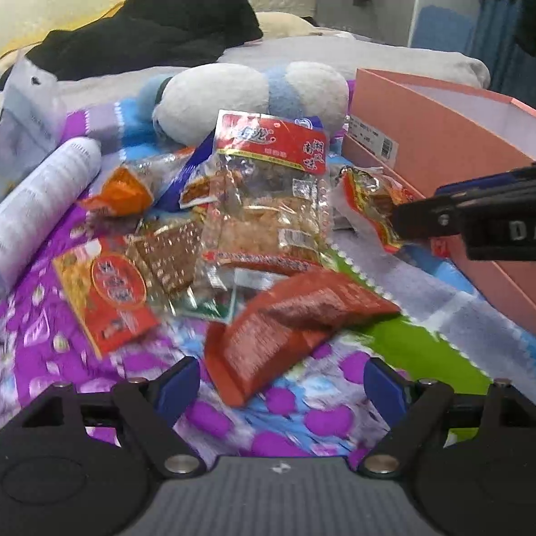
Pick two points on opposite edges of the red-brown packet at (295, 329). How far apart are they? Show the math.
Actual size ≈ 4.3 cm
Endpoints: (271, 288), (309, 352)
Apparent size = √((309 - 271)² + (352 - 288)²) = 74 px
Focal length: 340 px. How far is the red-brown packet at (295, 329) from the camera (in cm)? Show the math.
Depth = focal length · actual size / apparent size = 340 · 4.3 / 74 = 19.8 cm
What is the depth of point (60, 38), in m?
0.421
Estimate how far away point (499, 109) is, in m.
0.411
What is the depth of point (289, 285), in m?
0.201
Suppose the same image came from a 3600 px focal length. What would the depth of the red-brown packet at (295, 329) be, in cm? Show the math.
Depth = focal length · actual size / apparent size = 3600 · 4.3 / 74 = 209.2 cm
